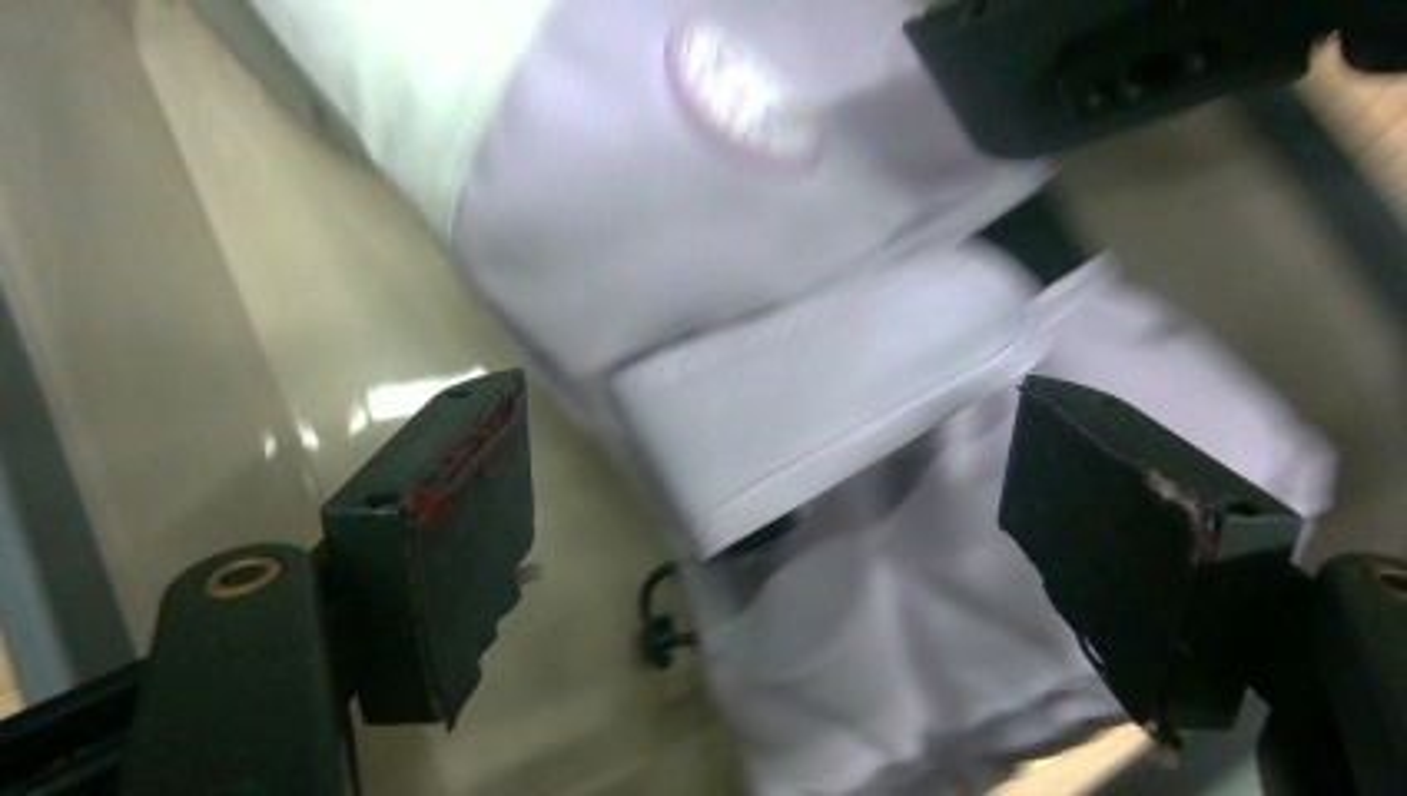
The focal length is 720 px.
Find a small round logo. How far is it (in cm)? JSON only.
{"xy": [741, 101], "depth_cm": 9.7}
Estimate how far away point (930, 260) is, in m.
0.100
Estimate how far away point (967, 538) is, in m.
0.105
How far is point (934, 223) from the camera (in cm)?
10.3
